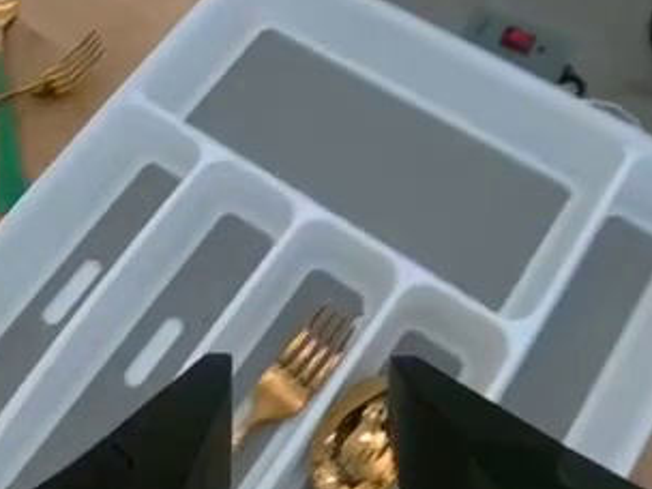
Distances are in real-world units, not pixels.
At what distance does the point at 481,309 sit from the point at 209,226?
151 mm

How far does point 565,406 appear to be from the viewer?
0.362 m

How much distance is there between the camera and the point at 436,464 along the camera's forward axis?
8.8 cm

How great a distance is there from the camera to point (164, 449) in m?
0.070

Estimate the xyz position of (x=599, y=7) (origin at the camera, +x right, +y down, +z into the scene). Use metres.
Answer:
(0.569, -0.499, 1.548)

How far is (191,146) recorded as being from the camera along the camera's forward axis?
0.369 m

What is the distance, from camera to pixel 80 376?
13.79 inches

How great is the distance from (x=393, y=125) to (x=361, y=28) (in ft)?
0.192

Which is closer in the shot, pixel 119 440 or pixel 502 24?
pixel 119 440

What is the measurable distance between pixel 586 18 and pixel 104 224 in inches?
55.52

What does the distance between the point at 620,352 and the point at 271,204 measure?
0.194m

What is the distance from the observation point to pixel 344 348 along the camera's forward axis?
35.5cm

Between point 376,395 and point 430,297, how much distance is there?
60 millimetres

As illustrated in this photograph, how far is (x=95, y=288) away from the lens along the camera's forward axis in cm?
37.0

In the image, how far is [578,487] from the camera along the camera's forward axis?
2.71 inches

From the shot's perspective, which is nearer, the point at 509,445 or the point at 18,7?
the point at 509,445

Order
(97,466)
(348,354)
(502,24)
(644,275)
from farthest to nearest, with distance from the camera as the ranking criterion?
(502,24), (644,275), (348,354), (97,466)

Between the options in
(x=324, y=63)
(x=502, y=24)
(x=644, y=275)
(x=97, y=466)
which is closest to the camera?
(x=97, y=466)

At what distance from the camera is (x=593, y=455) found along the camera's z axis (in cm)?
32.8

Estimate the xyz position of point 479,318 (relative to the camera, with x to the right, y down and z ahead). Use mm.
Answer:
(71, 35, 341)

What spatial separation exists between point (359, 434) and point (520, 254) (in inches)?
5.62

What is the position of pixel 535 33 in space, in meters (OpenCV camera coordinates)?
(0.213, -0.218, 0.752)

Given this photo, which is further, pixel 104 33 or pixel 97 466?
pixel 104 33
